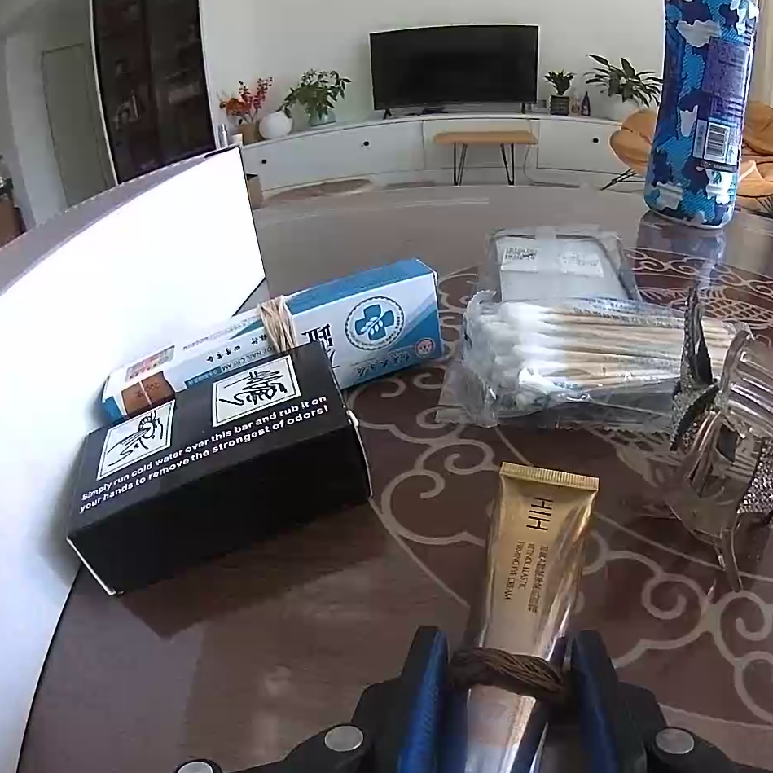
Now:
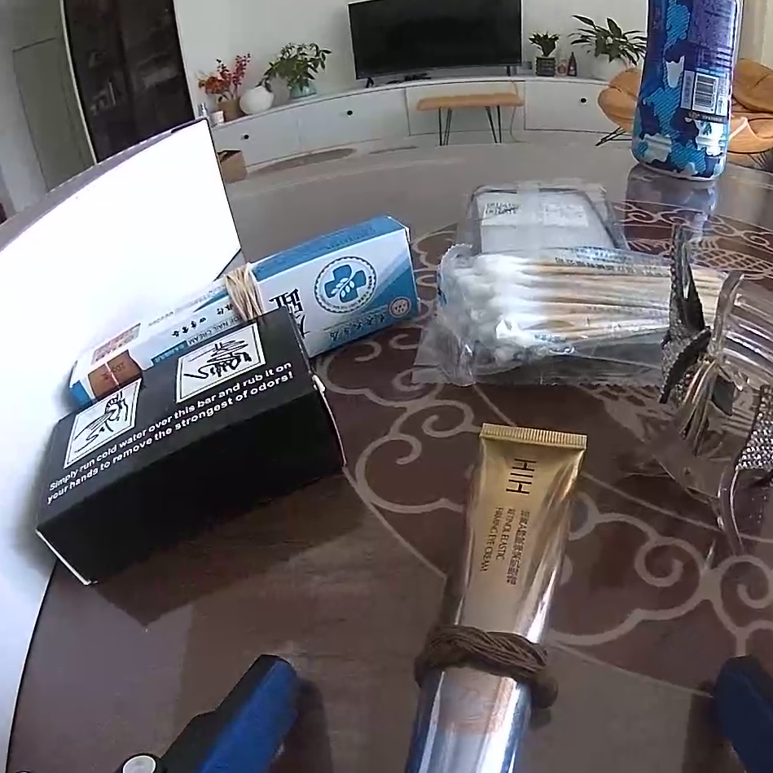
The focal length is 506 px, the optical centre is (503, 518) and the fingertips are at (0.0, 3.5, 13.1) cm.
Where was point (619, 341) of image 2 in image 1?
[632, 390]
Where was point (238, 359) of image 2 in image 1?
[273, 389]
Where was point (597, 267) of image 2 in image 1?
[612, 318]
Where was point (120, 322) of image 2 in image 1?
[153, 342]
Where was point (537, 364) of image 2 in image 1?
[555, 409]
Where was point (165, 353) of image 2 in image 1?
[199, 377]
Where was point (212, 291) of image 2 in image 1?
[245, 320]
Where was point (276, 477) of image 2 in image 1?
[306, 504]
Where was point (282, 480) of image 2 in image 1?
[313, 507]
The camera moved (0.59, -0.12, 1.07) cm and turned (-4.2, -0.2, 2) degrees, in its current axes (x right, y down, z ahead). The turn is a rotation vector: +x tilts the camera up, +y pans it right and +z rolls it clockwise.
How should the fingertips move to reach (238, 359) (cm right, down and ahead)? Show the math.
In image 1: (273, 389)
Lens distortion: too large to triangulate
Depth ≈ 13.6 cm
Right of the camera ≈ -8.2 cm
Down from the camera ≈ -4.9 cm
Offset = (right, down, depth) − fingertips = (-8.2, -4.9, 13.6) − (0.0, 3.5, 13.1) = (-8.2, -8.4, 0.5) cm
Between the fingers? no
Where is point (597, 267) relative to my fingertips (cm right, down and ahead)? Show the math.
In image 1: (612, 318)
Lens distortion: too large to triangulate
Depth ≈ 17.0 cm
Right of the camera ≈ 3.5 cm
Down from the camera ≈ -9.4 cm
Offset = (right, down, depth) − fingertips = (3.5, -9.4, 17.0) − (0.0, 3.5, 13.1) = (3.5, -12.9, 3.9) cm
Between the fingers? no
